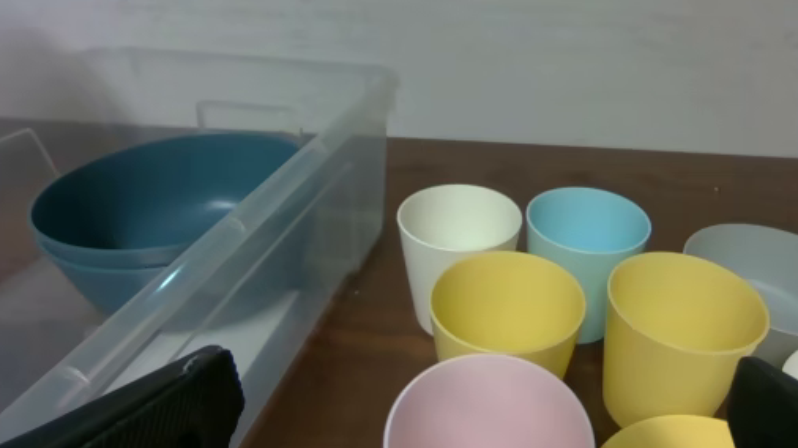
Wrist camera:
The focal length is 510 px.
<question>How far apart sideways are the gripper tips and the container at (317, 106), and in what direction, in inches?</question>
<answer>5.2in left</answer>
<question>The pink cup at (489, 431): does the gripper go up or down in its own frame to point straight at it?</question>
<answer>down</answer>
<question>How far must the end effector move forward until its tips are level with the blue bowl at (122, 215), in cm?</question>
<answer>approximately 25.1cm</answer>
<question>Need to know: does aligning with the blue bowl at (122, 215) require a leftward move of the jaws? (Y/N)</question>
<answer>Y</answer>
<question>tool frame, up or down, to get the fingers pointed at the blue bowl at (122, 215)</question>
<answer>down</answer>
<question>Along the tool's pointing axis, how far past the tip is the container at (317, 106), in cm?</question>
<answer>approximately 33.8cm</answer>
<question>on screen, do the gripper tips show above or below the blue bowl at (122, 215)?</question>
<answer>below</answer>
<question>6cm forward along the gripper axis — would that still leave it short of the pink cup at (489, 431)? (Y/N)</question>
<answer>Y</answer>
